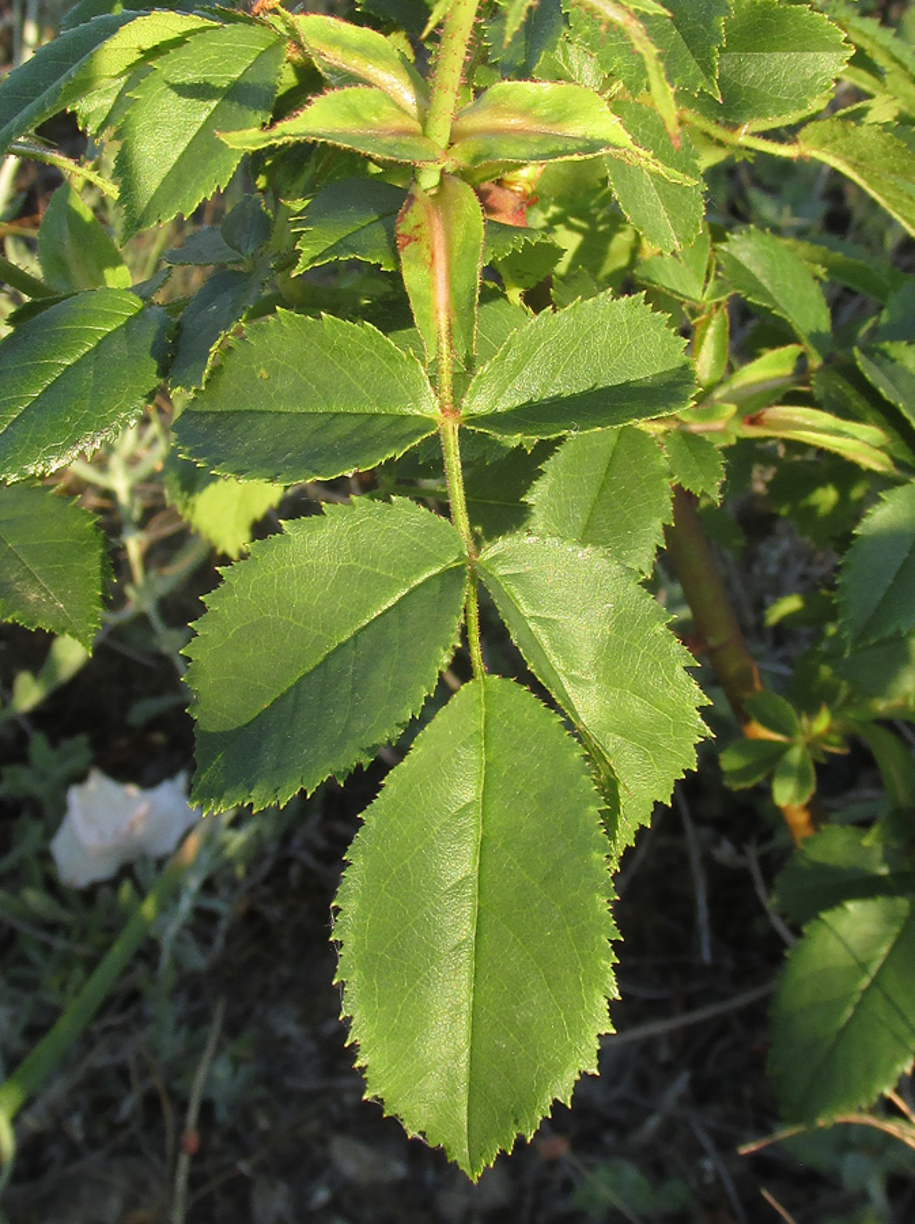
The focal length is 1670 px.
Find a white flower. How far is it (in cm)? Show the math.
Location: (118, 826)
Endpoints: (52, 853), (186, 797)
Apparent size = √((186 - 52)² + (853 - 797)²) = 145 px
True size ≈ 2.6 cm
Depth = focal length × true size / apparent size = 1670 × 2.6 / 145 = 29.9 cm
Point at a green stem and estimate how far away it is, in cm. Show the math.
Location: (464, 529)
Endpoints: (447, 418), (480, 679)
Apparent size = √((480 - 447)² + (679 - 418)²) = 263 px
True size ≈ 2.2 cm
Depth = focal length × true size / apparent size = 1670 × 2.2 / 263 = 14.0 cm
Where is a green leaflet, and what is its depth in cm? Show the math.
Location: (477, 926)
Endpoints: (465, 1171), (498, 682)
Apparent size = √((498 - 465)² + (1171 - 682)²) = 490 px
True size ≈ 3.7 cm
Depth = focal length × true size / apparent size = 1670 × 3.7 / 490 = 12.6 cm
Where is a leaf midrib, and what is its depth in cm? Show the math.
Location: (339, 646)
Endpoints: (205, 733), (458, 556)
Apparent size = √((458 - 205)² + (733 - 556)²) = 309 px
True size ≈ 2.5 cm
Depth = focal length × true size / apparent size = 1670 × 2.5 / 309 = 13.5 cm
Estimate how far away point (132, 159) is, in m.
0.141
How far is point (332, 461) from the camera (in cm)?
13.5
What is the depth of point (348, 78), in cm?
13.2
